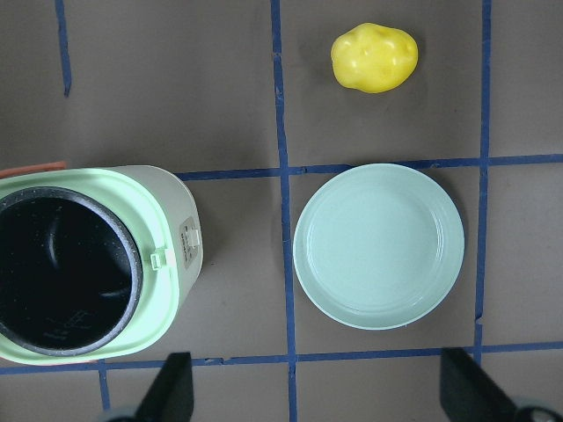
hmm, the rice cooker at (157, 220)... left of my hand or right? It's left for the rice cooker at (157, 220).
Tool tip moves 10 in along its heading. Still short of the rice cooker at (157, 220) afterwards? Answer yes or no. no
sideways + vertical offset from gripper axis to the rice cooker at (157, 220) Go 4.6 in left and 1.4 in up.
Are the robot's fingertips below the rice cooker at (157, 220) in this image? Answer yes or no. Yes.
